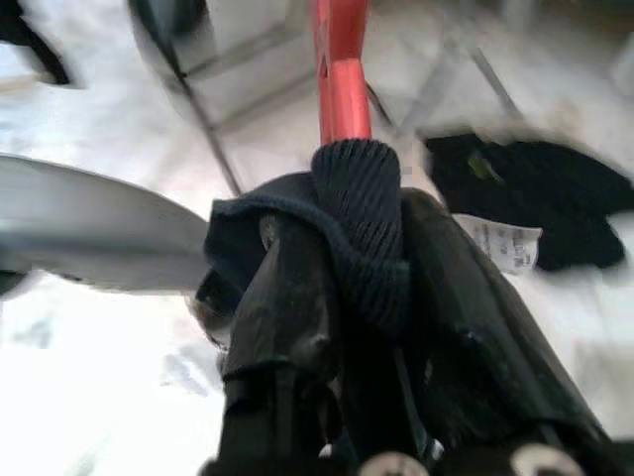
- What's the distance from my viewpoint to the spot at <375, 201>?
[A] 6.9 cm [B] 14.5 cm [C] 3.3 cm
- A
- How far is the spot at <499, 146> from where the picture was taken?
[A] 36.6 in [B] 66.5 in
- A
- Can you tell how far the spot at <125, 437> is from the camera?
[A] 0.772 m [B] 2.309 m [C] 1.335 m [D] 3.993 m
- A
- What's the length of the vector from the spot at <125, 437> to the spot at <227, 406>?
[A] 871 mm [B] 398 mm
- A
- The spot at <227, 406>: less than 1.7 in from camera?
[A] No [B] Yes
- A
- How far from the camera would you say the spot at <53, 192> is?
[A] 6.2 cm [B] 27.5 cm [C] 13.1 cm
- B
